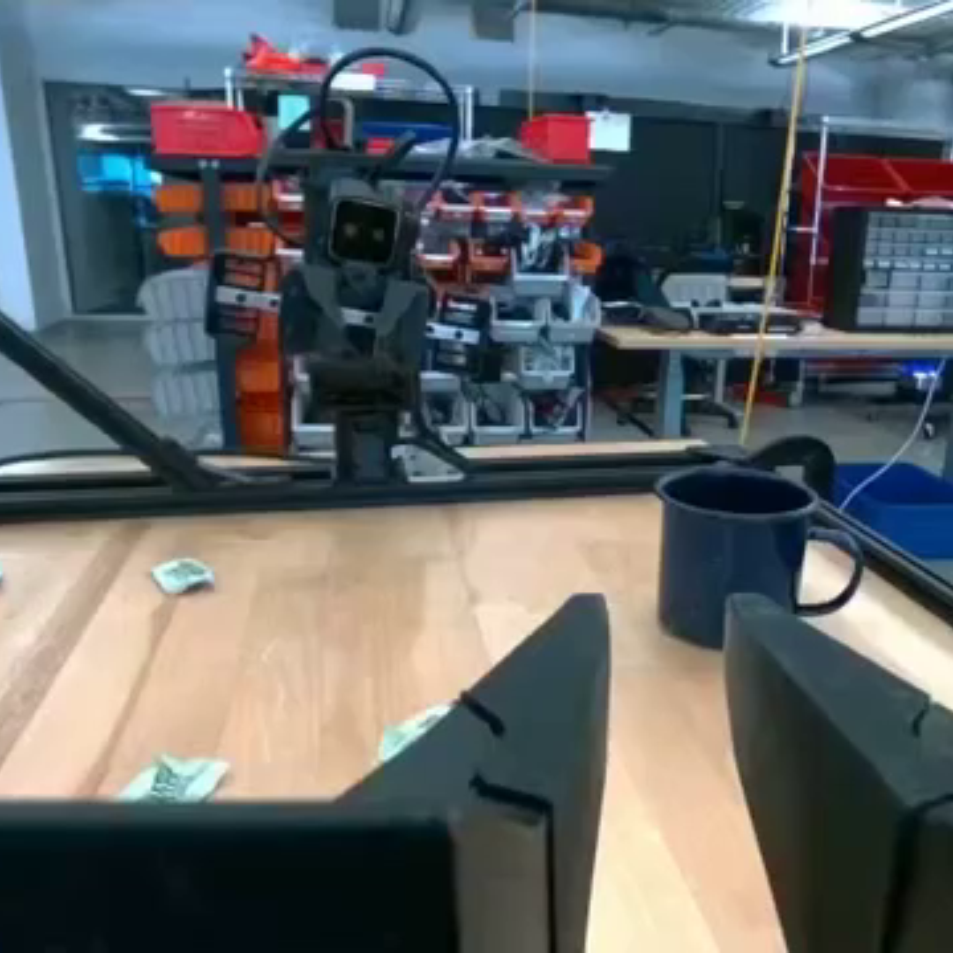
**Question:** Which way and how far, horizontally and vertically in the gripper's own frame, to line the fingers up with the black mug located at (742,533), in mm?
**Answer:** Right: 82 mm; down: 145 mm

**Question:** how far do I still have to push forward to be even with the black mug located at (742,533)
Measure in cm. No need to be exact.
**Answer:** Around 35 cm

